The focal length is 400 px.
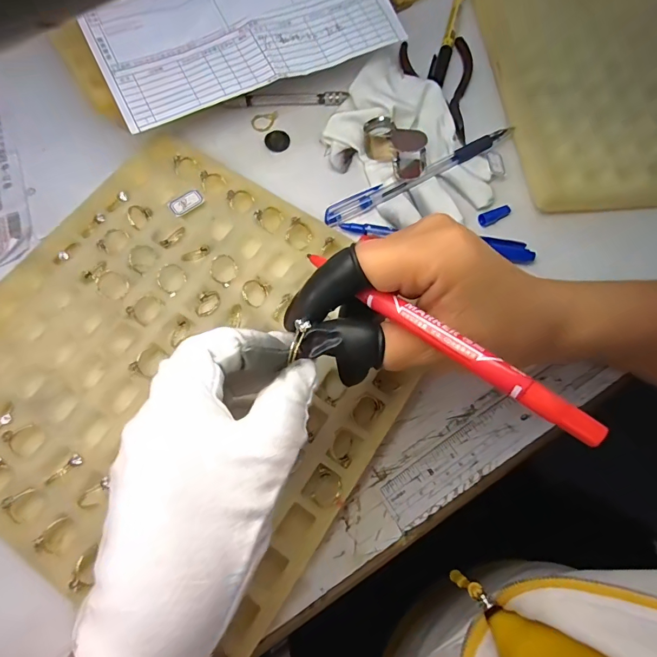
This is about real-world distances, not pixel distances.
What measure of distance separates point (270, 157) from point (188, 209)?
0.274ft

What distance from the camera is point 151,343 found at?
0.25 m

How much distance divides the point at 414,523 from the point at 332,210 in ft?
0.70

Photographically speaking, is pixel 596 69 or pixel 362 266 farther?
pixel 596 69

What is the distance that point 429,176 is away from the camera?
1.004 ft

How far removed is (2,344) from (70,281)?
5.5 cm

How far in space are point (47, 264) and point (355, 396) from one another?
224 millimetres

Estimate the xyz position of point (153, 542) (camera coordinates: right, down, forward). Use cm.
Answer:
(-5.5, 6.7, 12.5)

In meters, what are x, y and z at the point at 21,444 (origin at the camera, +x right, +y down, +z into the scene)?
(-0.176, 0.066, 0.230)

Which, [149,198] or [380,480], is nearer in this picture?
[380,480]

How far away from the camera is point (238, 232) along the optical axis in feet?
0.92

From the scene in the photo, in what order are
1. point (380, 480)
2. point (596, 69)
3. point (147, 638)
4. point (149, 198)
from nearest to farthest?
point (147, 638) < point (380, 480) < point (149, 198) < point (596, 69)

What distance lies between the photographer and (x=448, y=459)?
0.804ft

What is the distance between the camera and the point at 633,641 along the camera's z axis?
6.32 inches

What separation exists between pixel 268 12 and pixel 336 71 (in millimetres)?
65

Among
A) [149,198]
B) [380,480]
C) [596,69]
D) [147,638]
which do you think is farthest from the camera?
[596,69]

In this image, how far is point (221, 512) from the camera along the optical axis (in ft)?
0.43

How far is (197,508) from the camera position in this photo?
12.8 centimetres

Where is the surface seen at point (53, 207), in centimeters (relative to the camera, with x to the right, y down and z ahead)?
(-20.5, -9.1, 30.0)

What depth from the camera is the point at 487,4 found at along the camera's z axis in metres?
0.36

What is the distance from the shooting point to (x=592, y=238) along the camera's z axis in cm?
29.5

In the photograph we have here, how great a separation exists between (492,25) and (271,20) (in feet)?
0.67

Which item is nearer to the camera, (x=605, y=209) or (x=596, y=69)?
(x=605, y=209)
